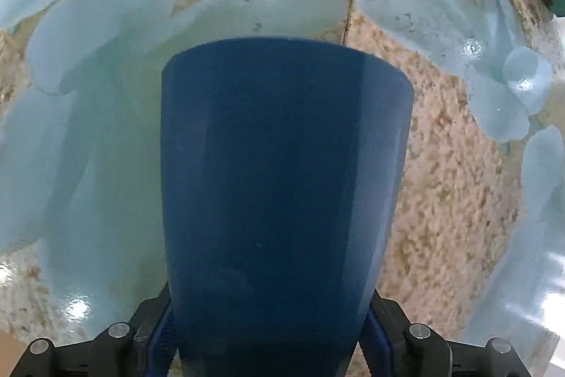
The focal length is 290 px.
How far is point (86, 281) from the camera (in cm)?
11.0
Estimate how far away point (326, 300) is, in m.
0.06
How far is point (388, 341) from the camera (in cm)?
6.9
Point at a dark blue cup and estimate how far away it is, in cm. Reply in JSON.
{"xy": [283, 138], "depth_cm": 5.5}
